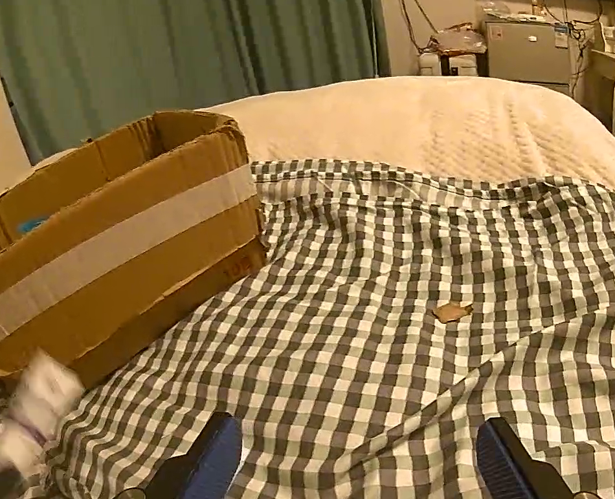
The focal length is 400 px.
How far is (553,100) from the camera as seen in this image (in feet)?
1.431

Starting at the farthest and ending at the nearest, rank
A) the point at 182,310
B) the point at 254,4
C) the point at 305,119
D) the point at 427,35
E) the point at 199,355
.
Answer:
the point at 254,4
the point at 427,35
the point at 305,119
the point at 182,310
the point at 199,355

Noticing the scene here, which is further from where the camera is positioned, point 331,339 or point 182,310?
point 182,310

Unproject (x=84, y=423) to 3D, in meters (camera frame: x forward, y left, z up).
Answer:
(0.268, 0.189, -0.132)

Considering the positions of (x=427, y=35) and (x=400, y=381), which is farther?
(x=427, y=35)

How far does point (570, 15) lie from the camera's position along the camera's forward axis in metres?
1.509

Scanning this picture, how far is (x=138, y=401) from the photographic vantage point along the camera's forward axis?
10.91 inches

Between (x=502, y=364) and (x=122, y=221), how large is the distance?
28.4 centimetres

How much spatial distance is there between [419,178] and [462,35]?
167.8 cm

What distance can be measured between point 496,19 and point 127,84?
1.674 meters

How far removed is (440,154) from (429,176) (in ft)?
0.169

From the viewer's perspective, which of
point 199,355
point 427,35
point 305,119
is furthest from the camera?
point 427,35

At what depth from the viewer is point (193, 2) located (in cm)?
187.0

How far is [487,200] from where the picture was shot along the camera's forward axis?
0.382 metres

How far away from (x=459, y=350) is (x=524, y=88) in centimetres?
43.9

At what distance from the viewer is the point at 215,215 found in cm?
32.9

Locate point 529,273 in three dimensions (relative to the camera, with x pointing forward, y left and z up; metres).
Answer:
(0.283, -0.176, -0.015)

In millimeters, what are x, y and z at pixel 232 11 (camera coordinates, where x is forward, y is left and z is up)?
(2152, 510, 1501)

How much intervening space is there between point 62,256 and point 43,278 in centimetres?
2.2

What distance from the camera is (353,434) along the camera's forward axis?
0.698 feet

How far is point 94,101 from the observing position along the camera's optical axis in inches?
52.66

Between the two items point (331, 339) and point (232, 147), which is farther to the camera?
point (232, 147)

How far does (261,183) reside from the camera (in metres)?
0.483
